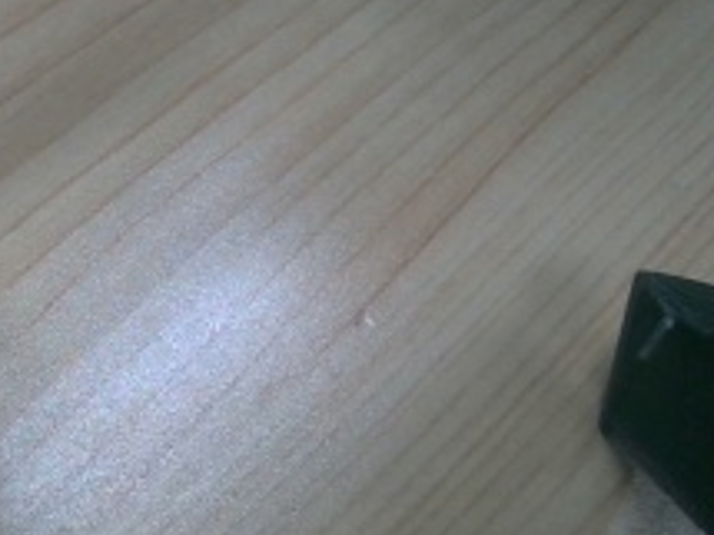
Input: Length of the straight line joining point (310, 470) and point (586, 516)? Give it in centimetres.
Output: roughly 3.7 centimetres
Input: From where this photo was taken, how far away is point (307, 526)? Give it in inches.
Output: roughly 3.6 inches
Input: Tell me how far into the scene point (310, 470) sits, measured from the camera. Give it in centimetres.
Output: roughly 9.6 centimetres
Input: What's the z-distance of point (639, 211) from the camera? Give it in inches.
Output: roughly 4.9 inches
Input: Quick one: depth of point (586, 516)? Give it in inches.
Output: roughly 4.0 inches
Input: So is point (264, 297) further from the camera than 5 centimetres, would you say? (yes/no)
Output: yes
